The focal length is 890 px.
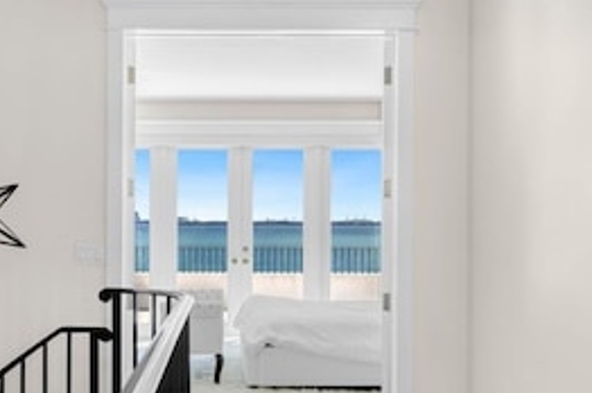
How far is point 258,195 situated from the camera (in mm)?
10686

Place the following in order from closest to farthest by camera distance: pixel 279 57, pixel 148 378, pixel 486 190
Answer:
pixel 148 378 < pixel 486 190 < pixel 279 57

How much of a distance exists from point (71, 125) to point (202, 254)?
5.88 meters

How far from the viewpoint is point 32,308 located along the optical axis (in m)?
4.88

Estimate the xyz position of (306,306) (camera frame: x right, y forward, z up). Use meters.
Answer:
(0.08, 8.21, -1.02)

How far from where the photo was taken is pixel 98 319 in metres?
4.97

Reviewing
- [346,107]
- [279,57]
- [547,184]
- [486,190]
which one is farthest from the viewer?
[346,107]

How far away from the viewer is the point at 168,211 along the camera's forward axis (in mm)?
10518

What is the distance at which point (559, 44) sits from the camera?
385cm

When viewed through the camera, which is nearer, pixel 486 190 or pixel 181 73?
pixel 486 190

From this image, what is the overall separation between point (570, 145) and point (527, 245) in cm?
68

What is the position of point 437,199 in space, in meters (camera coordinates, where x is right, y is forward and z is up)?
(0.81, 5.23, -0.02)

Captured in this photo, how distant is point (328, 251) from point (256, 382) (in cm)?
354

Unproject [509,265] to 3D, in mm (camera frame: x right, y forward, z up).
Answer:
(1049, 4494, -345)

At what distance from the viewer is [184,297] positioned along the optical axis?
2.91m

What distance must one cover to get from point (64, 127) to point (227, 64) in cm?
340

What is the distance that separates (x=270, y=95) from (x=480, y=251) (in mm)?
5617

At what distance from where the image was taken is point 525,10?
4.28 metres

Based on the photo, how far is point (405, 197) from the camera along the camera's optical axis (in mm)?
5208

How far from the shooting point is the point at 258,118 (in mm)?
10524

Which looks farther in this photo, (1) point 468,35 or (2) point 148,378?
(1) point 468,35

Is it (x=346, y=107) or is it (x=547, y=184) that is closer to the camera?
(x=547, y=184)

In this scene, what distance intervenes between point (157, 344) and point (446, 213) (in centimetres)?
359
